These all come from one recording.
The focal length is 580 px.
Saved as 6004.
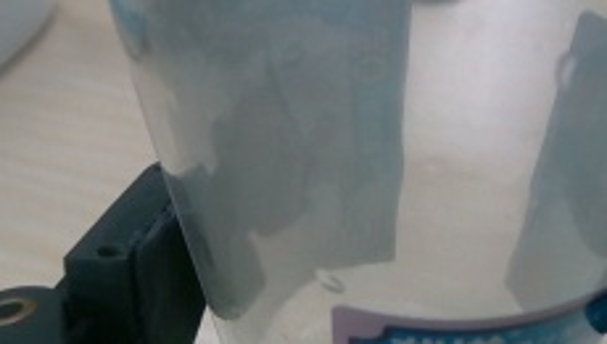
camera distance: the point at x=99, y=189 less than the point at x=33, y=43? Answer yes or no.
yes
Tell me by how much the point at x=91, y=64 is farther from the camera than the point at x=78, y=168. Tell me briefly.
That's about 5.9cm.
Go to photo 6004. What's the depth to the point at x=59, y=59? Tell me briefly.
It's roughly 31.6cm from the lens.
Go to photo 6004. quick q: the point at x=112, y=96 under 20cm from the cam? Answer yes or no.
no
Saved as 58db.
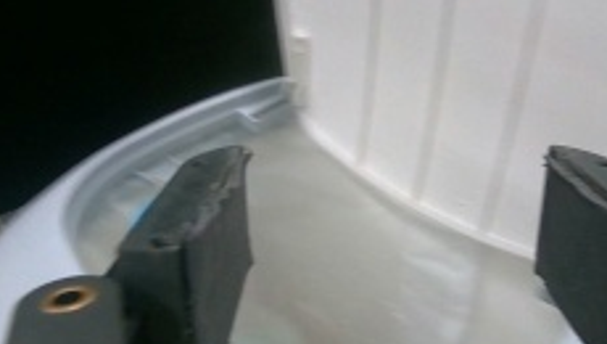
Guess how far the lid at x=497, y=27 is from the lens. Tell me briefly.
Its depth is about 18.7cm.
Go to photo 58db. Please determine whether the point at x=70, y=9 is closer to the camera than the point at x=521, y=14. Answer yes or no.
no
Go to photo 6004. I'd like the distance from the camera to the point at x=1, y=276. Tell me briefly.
The point at x=1, y=276 sits about 21.4cm away.
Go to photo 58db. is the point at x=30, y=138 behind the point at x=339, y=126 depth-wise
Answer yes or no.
yes
